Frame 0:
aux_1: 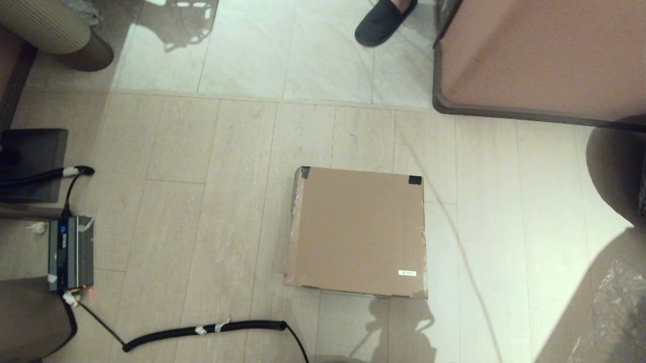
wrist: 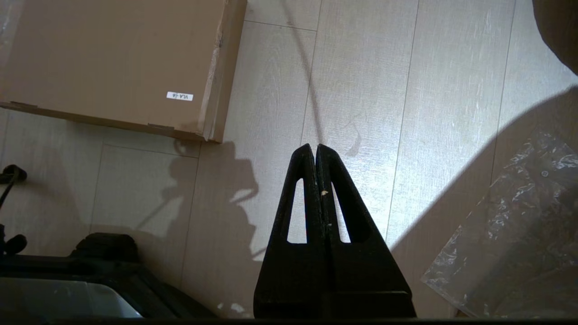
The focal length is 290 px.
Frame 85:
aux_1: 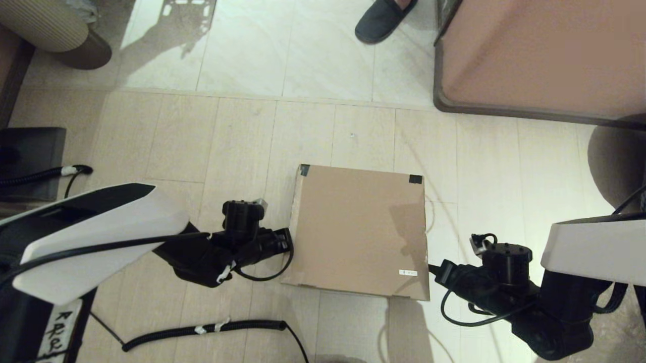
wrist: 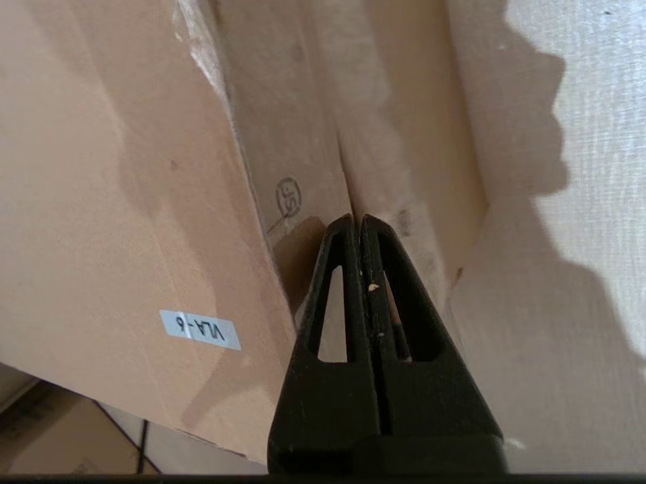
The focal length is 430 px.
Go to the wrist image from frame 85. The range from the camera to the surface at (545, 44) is 20.2 centimeters.
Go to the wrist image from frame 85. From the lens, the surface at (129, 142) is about 12.4 centimeters away.
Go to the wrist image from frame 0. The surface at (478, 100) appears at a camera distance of 54.5 centimeters.
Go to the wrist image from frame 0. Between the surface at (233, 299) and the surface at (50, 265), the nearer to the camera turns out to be the surface at (50, 265).
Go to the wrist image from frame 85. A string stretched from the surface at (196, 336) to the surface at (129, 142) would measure 6.8 centimeters.
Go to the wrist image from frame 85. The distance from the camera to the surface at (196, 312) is 14.3 centimeters.
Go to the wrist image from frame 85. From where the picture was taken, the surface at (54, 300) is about 20.7 centimeters away.
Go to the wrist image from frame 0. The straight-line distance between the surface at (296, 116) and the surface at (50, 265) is 45.5 centimeters.
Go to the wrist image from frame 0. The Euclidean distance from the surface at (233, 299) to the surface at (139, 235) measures 22.4 centimeters.
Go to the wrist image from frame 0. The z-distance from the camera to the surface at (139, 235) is 57.0 centimeters.
